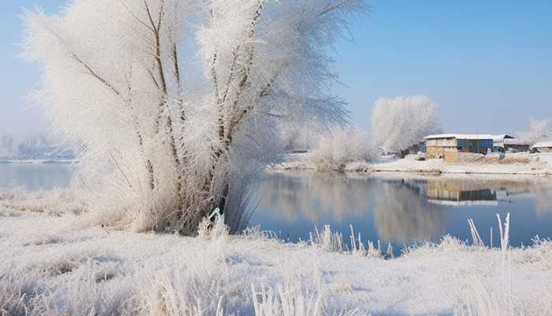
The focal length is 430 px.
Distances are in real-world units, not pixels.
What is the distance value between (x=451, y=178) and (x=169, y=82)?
97.0ft

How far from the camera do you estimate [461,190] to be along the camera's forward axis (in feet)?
77.5

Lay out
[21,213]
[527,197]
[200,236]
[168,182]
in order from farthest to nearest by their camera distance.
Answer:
[527,197]
[21,213]
[168,182]
[200,236]

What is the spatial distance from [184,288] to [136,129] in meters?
4.84

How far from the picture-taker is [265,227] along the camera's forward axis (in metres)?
12.5

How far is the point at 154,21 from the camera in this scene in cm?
703

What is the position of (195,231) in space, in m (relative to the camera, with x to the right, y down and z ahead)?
(-1.35, 1.23, 7.17)

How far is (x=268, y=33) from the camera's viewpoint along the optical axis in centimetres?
692

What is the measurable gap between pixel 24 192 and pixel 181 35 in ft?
27.2

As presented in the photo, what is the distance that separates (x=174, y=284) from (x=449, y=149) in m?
57.3

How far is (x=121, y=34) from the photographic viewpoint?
700cm

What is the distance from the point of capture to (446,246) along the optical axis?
6.53 metres

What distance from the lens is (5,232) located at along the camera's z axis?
257 inches

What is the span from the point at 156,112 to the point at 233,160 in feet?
4.96

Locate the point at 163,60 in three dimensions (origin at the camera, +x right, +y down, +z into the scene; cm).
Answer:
(-195, -169, 744)

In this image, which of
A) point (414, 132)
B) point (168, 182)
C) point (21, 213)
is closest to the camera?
point (168, 182)

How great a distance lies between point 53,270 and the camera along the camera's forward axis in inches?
158

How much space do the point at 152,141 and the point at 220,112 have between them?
1.16 meters

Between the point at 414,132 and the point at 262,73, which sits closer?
the point at 262,73

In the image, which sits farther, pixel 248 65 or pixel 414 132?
pixel 414 132

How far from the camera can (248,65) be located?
6.88 m

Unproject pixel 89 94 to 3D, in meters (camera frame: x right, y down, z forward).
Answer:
(-3.10, -1.06, 7.13)

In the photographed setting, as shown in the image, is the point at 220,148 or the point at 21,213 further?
the point at 21,213
